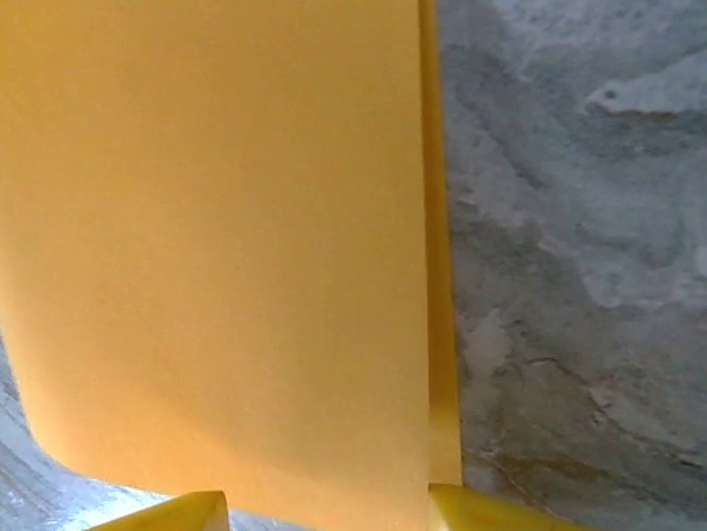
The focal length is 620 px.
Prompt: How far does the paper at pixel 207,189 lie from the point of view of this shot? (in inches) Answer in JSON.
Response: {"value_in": 3.6}

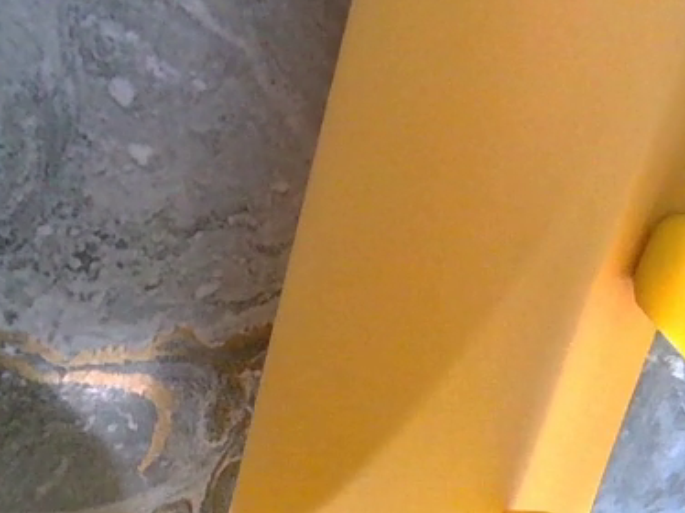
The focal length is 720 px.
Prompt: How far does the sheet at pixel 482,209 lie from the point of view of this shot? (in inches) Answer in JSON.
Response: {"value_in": 3.2}

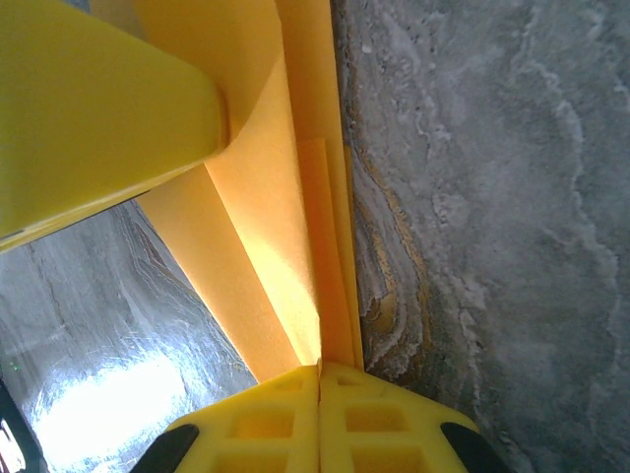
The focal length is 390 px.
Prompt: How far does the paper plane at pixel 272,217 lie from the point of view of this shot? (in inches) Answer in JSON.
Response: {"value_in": 3.3}

